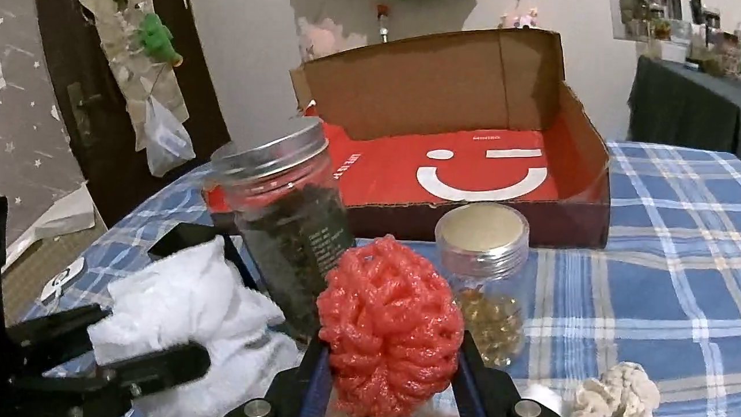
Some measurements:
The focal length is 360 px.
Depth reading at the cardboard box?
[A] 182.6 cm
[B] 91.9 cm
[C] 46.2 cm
C
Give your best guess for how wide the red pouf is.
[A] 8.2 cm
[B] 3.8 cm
B
